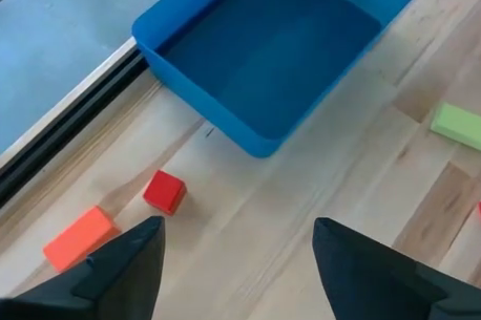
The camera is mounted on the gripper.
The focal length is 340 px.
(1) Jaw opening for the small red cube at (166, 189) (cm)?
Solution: 3.2 centimetres
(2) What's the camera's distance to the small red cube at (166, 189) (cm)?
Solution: 31.3 centimetres
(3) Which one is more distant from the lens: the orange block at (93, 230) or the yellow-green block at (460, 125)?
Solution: the yellow-green block
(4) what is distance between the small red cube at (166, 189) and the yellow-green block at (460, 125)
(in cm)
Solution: 30.7 centimetres
